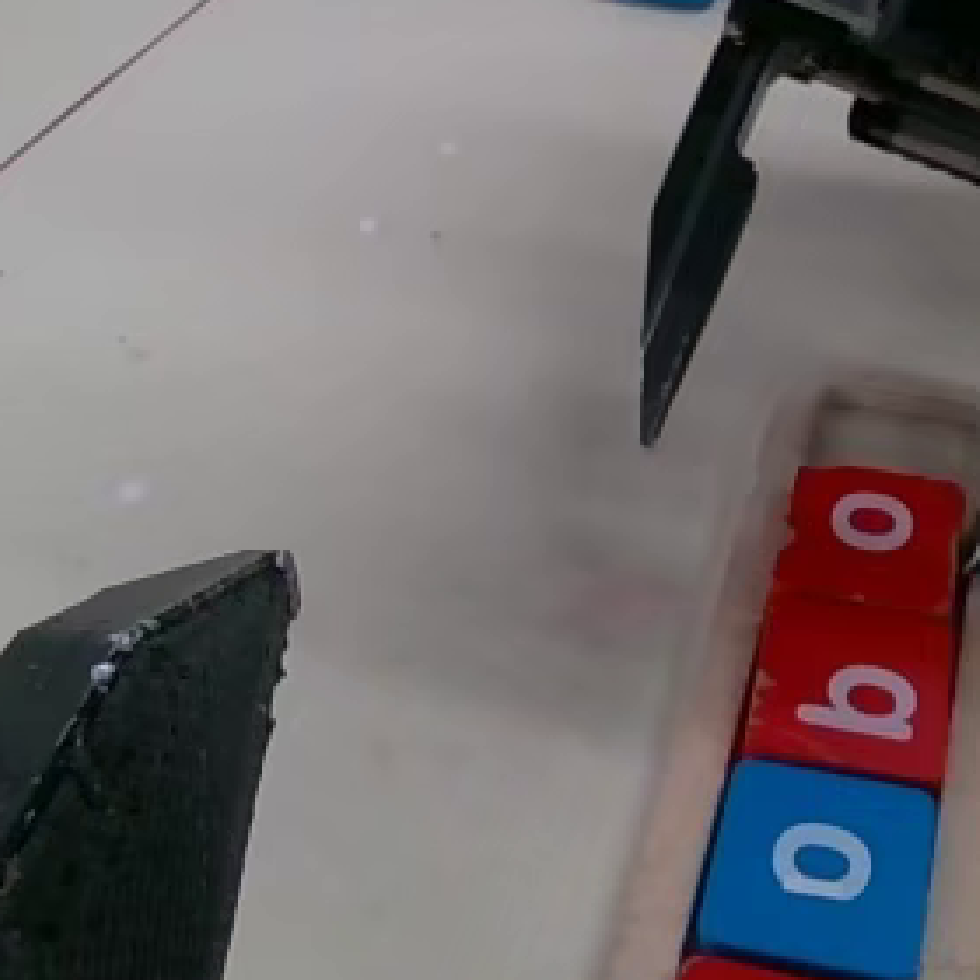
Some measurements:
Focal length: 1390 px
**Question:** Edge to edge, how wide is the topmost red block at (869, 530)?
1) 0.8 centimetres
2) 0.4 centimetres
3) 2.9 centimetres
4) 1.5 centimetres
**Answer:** 3

